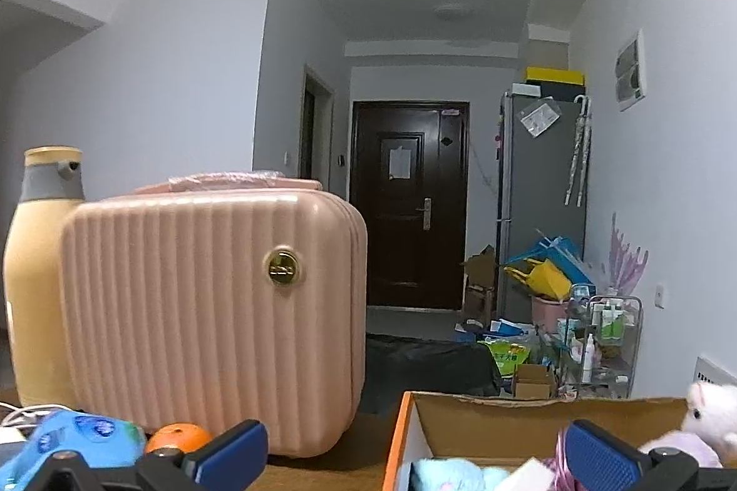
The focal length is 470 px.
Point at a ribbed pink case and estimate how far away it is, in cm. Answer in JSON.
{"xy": [181, 327], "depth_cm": 36.8}
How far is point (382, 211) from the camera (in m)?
4.700
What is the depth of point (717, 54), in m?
1.102
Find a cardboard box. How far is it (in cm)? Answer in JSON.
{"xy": [533, 381], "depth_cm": 213.2}
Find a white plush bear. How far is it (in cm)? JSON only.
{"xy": [724, 415], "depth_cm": 26.3}
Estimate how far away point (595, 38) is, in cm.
242.6
